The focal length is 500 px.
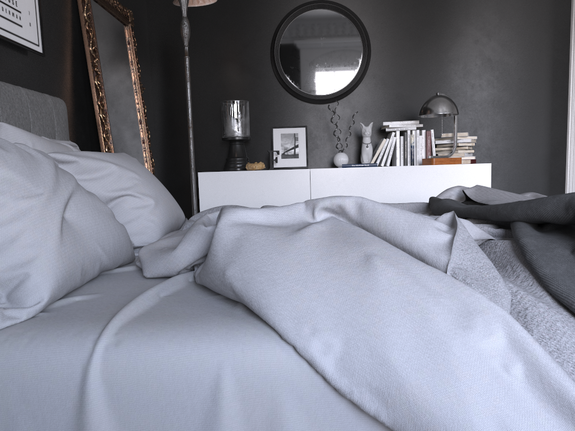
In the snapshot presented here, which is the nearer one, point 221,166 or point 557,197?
point 557,197

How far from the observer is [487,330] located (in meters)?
0.91

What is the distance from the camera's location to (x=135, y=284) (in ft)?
4.60

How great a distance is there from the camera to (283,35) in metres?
4.57

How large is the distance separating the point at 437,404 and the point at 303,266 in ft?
1.24

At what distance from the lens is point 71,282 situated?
1241 millimetres

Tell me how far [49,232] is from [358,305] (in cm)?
76

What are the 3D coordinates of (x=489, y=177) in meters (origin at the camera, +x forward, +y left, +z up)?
(4.05, -1.64, 0.39)

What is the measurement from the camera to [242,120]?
4429 mm

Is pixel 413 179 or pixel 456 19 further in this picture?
pixel 456 19

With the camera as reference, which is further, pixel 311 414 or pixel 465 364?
pixel 311 414

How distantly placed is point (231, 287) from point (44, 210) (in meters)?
0.53

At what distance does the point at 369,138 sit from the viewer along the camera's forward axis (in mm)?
4376

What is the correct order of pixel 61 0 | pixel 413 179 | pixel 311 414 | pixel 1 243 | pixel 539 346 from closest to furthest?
pixel 539 346, pixel 311 414, pixel 1 243, pixel 61 0, pixel 413 179

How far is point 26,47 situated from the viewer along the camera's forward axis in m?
2.44

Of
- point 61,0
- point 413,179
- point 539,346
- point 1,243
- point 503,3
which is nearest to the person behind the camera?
point 539,346

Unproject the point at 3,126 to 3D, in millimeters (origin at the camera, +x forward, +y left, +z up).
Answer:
(1889, 1077, 376)

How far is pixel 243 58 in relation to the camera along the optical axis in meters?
4.63

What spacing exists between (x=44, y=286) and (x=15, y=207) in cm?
21

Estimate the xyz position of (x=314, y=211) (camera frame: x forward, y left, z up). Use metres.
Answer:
(1.33, -0.07, 0.04)

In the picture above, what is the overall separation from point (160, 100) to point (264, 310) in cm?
410

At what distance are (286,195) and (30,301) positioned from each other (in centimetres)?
309

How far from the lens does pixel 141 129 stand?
159 inches
